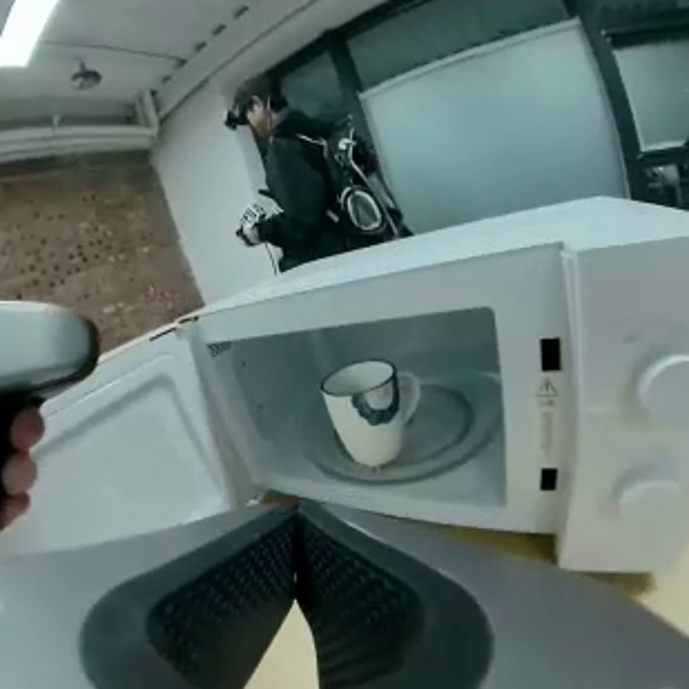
To fit around the cup, the fingers should spread 8.9 centimetres.
The camera is separated from the cup by 30.8 centimetres.
